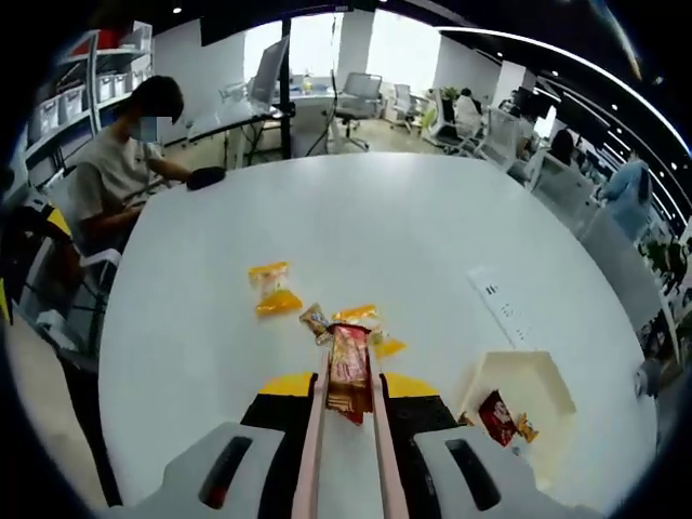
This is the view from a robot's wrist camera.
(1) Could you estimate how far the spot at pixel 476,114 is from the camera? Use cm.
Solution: 214.4
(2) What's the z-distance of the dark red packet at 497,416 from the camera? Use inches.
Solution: 6.5
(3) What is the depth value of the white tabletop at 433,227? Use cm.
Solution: 38.2
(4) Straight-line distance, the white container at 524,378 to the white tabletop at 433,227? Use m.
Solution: 0.289
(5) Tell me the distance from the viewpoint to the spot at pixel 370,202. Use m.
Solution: 0.413
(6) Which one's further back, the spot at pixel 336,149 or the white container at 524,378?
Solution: spot at pixel 336,149
